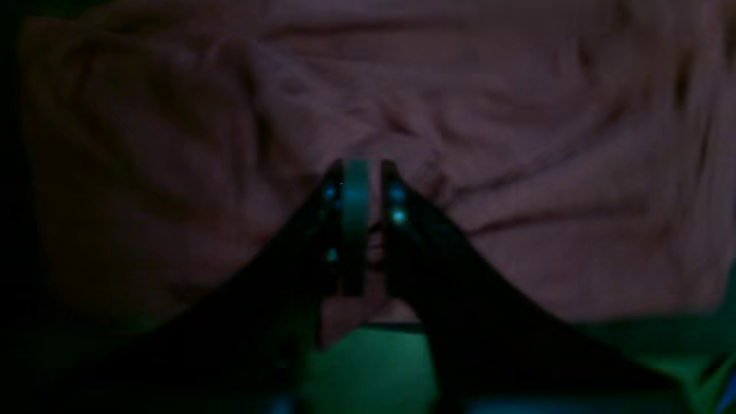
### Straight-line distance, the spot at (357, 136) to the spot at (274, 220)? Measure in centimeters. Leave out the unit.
7.2

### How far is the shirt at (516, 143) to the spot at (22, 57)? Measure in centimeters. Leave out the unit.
27.6

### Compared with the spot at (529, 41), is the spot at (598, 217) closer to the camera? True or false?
False.

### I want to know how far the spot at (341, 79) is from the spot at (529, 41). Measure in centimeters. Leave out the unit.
10.5

